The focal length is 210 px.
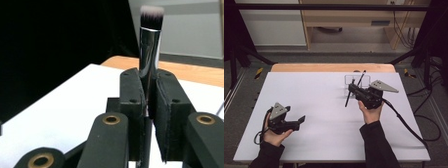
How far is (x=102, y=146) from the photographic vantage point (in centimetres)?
5.9

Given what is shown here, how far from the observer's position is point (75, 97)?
0.54 meters

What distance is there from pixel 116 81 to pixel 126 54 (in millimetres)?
1188

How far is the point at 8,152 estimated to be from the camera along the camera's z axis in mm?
435

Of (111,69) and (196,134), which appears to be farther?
(111,69)

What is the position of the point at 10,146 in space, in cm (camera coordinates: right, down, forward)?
(-20.5, 12.5, 45.1)

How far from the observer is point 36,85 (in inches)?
56.98

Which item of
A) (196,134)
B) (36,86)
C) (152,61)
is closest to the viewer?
(196,134)

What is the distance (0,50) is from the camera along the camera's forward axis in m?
1.24

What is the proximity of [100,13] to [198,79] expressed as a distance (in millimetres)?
1256

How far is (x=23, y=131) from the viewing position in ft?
1.58

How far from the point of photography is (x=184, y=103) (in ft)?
0.25

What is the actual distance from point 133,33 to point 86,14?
37.8cm

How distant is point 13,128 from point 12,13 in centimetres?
98.4

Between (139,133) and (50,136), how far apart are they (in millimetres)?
391

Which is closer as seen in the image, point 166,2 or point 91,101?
point 91,101

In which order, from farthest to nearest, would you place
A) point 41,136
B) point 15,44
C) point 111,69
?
point 15,44, point 111,69, point 41,136

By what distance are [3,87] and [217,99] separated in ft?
4.04

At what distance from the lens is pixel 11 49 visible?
1287 mm

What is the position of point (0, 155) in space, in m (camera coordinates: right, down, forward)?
(-0.215, 0.139, 0.435)

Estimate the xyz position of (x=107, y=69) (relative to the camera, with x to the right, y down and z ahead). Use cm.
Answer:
(-1.3, -4.1, 61.4)

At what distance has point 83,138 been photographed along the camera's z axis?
0.40 meters
